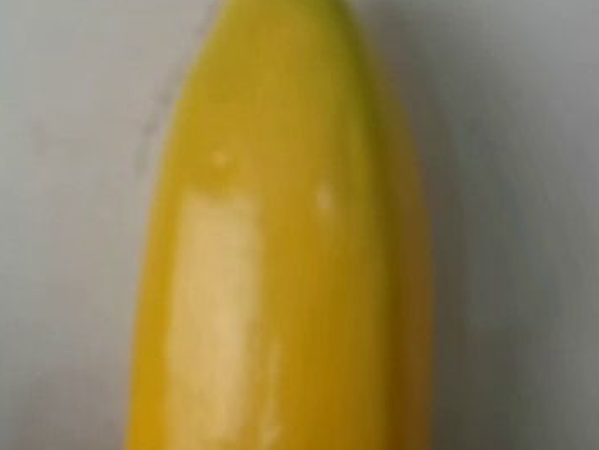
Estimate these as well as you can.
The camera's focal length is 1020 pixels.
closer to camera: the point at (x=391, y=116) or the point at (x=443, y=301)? the point at (x=391, y=116)
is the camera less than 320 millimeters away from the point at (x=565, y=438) yes
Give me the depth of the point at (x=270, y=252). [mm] 108 millimeters
